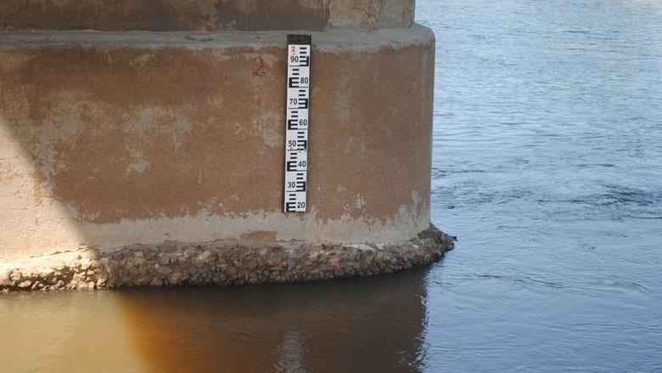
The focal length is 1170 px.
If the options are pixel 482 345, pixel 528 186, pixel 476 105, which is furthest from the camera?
pixel 476 105

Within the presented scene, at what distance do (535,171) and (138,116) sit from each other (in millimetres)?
4414

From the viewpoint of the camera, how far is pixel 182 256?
6.96 m

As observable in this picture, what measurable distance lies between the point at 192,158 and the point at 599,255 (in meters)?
2.94

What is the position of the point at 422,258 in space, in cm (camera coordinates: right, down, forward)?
(59, 46, 754)

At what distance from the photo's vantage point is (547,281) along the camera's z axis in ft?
24.5

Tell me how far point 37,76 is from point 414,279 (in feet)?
8.56

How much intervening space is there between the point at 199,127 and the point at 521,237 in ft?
8.76

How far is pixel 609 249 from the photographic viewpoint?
8.11 m

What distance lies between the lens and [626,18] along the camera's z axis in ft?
69.4

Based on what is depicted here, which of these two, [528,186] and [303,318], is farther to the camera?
[528,186]

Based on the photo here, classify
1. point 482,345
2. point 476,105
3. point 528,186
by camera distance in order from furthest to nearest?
point 476,105 > point 528,186 > point 482,345

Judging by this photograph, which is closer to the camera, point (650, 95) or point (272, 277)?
point (272, 277)

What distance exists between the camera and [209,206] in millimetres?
6945

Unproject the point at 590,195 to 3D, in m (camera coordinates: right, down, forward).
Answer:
(2.07, 0.07, 9.37)

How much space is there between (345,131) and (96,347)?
6.38 ft

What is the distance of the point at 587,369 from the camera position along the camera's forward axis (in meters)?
6.26

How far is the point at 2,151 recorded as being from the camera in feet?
21.7

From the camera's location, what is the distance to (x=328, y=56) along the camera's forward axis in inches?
272

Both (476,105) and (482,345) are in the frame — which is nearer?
(482,345)

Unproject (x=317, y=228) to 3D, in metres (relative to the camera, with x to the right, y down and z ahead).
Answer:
(-0.08, 0.26, 7.13)

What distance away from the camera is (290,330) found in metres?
6.60

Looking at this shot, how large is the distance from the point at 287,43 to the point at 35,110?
148 centimetres
